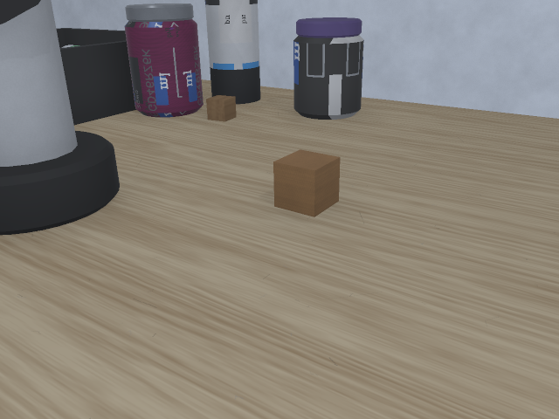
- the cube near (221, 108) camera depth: 525 mm
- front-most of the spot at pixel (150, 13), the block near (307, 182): the block near (307, 182)
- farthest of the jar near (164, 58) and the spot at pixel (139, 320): the jar near (164, 58)
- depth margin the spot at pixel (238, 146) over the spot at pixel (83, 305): 221 mm
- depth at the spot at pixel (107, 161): 323 mm
